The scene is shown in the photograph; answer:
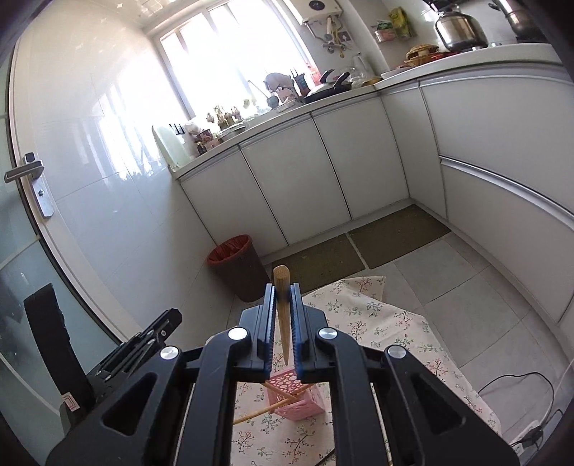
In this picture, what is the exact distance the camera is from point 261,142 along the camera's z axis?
3.434ft

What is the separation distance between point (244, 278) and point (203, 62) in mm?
1745

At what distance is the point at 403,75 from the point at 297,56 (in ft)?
3.735

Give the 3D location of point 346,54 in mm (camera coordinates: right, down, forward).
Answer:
(476, -1387, 1199)

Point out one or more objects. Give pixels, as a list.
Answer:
- glass door (32, 186)
- black cable (531, 439)

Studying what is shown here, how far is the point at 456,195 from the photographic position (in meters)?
0.694

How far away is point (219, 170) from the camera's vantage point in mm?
1106

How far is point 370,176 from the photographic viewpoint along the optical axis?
1133 millimetres

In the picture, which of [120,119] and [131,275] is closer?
[131,275]

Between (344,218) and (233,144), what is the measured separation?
73.9 centimetres

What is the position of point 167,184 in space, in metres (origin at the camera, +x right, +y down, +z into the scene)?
(-0.601, -0.274, 1.012)

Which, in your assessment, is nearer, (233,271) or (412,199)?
(233,271)

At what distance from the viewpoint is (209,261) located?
1.082 meters

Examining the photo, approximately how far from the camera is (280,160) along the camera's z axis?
3.584 feet

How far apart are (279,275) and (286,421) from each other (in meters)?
0.403

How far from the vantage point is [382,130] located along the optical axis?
3.302 feet

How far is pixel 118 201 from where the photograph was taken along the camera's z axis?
65.2 centimetres

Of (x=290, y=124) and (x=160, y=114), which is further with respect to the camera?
(x=160, y=114)
